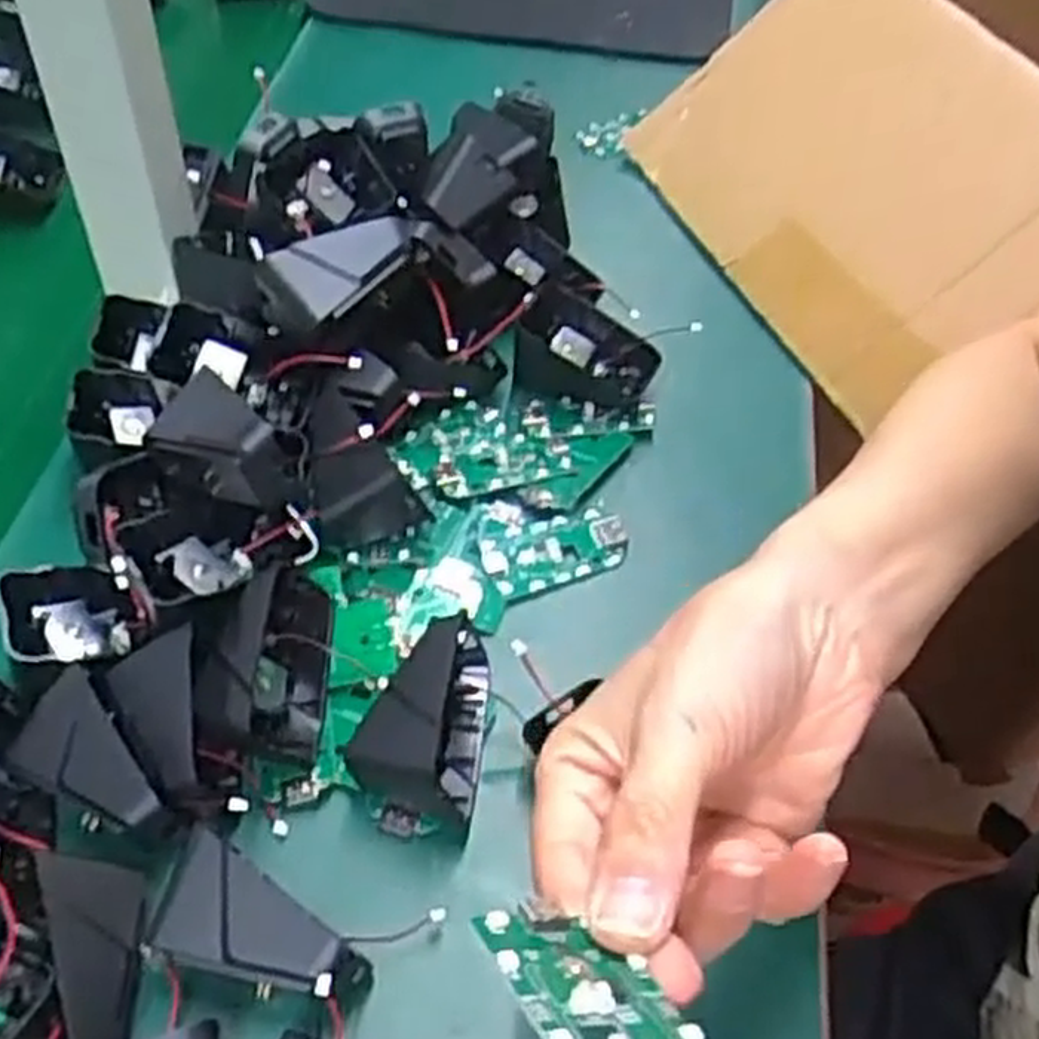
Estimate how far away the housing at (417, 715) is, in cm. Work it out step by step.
Edge pixels: (463, 616), (422, 834)
Real span ≈ 8.2 cm
Span in the image = √((463 − 422)² + (834 − 616)²) = 222 px
Focal length ≈ 1130 px
Depth = focal length × real span / span in the image = 1130 × 8.2 / 222 = 41.7 cm
